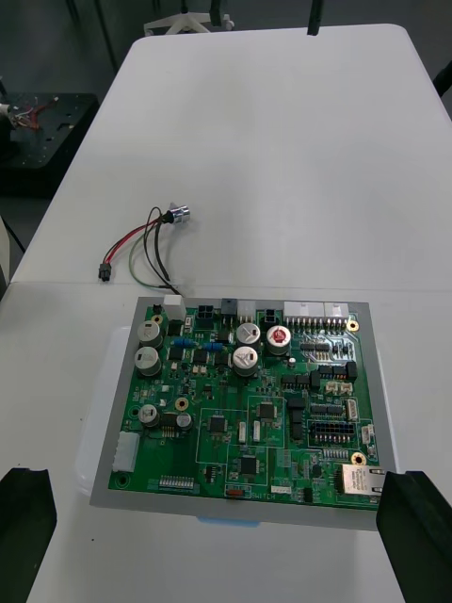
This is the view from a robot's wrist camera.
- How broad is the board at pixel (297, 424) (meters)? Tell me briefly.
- Width-wise, the board at pixel (297, 424) comes in at 0.172 m.
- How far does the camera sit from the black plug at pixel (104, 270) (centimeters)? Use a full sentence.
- The black plug at pixel (104, 270) sits 51.6 cm from the camera.
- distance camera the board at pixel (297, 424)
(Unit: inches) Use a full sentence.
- The board at pixel (297, 424) appears at a camera distance of 9.9 in.
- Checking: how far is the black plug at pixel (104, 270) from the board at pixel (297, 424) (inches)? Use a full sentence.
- The actual distance between the black plug at pixel (104, 270) and the board at pixel (297, 424) is close to 14.3 in.
